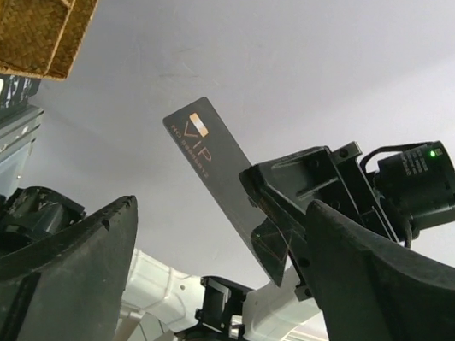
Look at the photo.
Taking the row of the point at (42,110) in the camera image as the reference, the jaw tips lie below it.
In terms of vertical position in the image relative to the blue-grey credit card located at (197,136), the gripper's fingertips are further down.
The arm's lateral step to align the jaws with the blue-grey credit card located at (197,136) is 1.4 cm to the left.
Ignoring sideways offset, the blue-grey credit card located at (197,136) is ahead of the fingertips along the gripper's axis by 7.6 cm.
